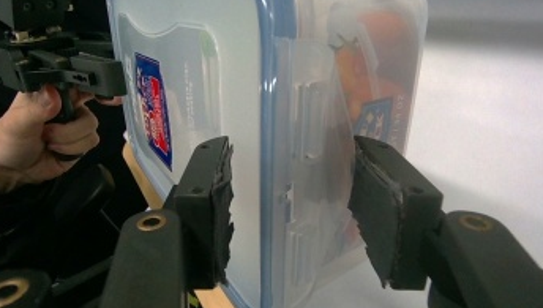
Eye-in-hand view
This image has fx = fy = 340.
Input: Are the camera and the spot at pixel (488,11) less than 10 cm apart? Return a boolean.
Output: False
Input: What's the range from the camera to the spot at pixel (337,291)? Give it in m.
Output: 0.199 m.
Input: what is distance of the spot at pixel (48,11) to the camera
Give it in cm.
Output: 26.4 cm.
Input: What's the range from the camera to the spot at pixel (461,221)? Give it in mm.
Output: 70 mm.
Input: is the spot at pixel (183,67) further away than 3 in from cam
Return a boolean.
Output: True
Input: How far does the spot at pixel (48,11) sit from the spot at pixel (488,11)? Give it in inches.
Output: 12.6 in.
